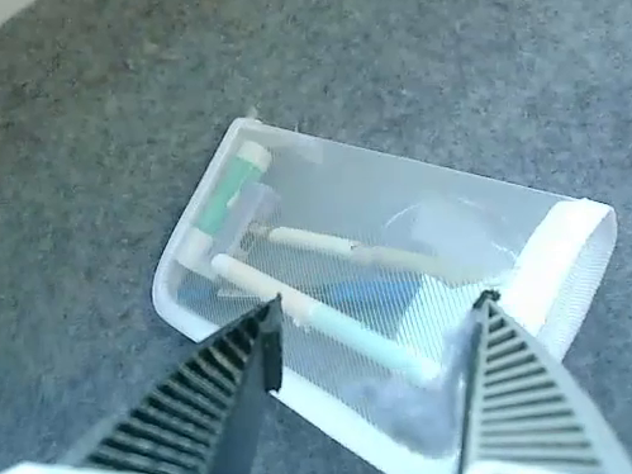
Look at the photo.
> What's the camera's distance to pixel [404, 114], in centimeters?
34.8 centimeters.
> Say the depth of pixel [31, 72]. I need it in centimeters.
39.3 centimeters.
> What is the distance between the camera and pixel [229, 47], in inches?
14.9 inches.
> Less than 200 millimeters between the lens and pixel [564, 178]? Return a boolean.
False
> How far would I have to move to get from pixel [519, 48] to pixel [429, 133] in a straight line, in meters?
0.077 meters.
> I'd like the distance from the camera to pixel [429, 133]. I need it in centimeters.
34.2 centimeters.
